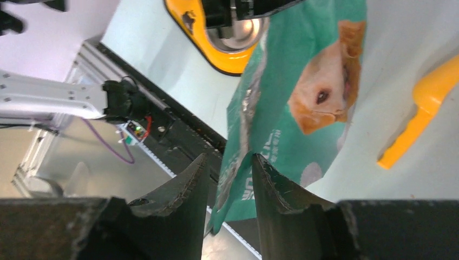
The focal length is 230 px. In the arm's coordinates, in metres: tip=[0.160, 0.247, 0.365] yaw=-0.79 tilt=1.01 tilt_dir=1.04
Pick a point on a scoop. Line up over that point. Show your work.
Scoop: pixel (434, 86)
Going straight down, the gripper lands at: (231, 157)
Error right in the image: about 0.213 m
Error up in the image: about 0.099 m
Image right, in the arm's axes = (cos(yaw), sin(yaw)) = (cos(-0.79), sin(-0.79)) = (0.704, -0.710)
Image up, in the arm's axes = (-sin(yaw), cos(yaw)) = (0.710, 0.704)
Move = error right * image right + error up * image up = 0.213 * (0.704, -0.710) + 0.099 * (0.710, 0.704) = (0.220, -0.082) m
Target = tip + move = (0.160, 0.247) + (0.220, -0.082) = (0.380, 0.165) m
Distance to move = sqrt(0.220^2 + (-0.082)^2) = 0.235 m
Already lined up (within 0.02 m)? 0.235 >= 0.02, so no
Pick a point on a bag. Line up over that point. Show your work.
Bag: pixel (305, 43)
Going straight down, the gripper lands at: (231, 157)
Error right in the image: about 0.044 m
Error up in the image: about 0.080 m
Image right, in the arm's axes = (cos(yaw), sin(yaw)) = (cos(-0.79), sin(-0.79)) = (0.704, -0.710)
Image up, in the arm's axes = (-sin(yaw), cos(yaw)) = (0.710, 0.704)
Move = error right * image right + error up * image up = 0.044 * (0.704, -0.710) + 0.080 * (0.710, 0.704) = (0.088, 0.025) m
Target = tip + move = (0.160, 0.247) + (0.088, 0.025) = (0.248, 0.272) m
Distance to move = sqrt(0.088^2 + 0.025^2) = 0.091 m
Already lined up (within 0.02 m)? 0.091 >= 0.02, so no
